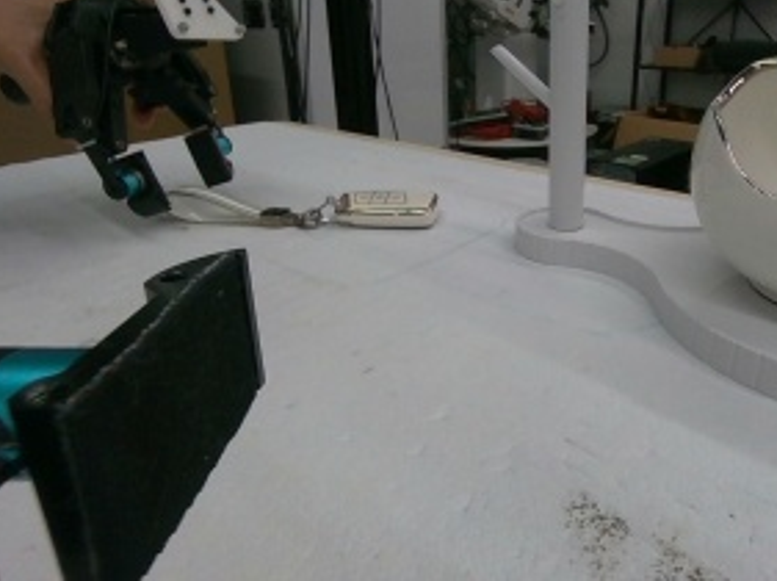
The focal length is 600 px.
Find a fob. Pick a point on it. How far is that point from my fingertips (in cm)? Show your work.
Where the fingertips would meet: pixel (525, 283), depth ≈ 11.2 cm
Fob: pixel (391, 208), depth ≈ 38.2 cm
Ahead = object depth - fingertip depth = 38.2 - 11.2 = 27.0 cm
Right of the fingertips ≈ -6.4 cm
Down from the fingertips ≈ -3.1 cm
Total distance = √(ahead² + right² + down²) = √(27.0² + (-6.4)² + (-3.1)²) = 27.9 cm
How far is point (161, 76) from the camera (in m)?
0.386
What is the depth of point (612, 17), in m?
3.160
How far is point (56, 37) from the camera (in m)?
0.337
